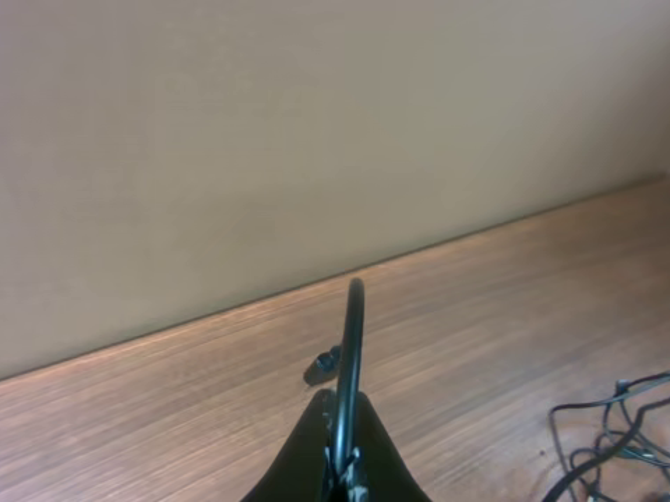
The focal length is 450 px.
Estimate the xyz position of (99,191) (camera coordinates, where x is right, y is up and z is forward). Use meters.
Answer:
(-0.198, 0.050, 0.384)

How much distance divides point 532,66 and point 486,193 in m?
0.198

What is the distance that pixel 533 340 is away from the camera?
1.915 feet

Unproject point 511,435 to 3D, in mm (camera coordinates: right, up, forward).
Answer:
(195, -204, 492)

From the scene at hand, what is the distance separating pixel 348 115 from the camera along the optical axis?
0.449 meters

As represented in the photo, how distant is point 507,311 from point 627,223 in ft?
1.163

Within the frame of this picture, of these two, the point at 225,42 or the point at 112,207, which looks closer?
the point at 225,42

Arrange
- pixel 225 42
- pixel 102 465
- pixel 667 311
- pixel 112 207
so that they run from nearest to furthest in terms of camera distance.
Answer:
pixel 225 42, pixel 112 207, pixel 102 465, pixel 667 311

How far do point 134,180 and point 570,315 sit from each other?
1.875ft

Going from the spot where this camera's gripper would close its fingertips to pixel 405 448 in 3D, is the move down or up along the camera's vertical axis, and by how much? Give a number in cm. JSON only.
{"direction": "down", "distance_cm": 17.2}

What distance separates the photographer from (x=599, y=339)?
59.9cm

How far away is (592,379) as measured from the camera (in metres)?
0.554

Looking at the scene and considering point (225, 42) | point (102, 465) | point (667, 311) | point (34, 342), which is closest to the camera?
point (225, 42)

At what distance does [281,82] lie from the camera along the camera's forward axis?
1.278 feet

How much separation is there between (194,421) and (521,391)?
372mm

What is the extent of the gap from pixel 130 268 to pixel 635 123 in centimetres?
78.2

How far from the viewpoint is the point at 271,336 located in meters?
0.541

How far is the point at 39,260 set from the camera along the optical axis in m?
0.403

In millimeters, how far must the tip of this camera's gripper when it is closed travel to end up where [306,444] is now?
28

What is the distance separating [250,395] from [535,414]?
0.324m

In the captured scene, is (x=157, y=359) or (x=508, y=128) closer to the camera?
(x=157, y=359)

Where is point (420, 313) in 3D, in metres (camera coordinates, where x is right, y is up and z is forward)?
(0.113, -0.082, 0.593)

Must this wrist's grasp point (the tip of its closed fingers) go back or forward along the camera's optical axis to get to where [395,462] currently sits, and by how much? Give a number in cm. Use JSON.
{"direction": "back", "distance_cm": 3.1}

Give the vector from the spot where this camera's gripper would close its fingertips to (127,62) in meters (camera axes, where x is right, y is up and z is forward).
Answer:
(-0.148, 0.168, 0.227)

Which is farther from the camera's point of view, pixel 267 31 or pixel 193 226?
pixel 193 226

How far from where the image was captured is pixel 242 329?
0.543 m

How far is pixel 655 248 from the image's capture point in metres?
0.745
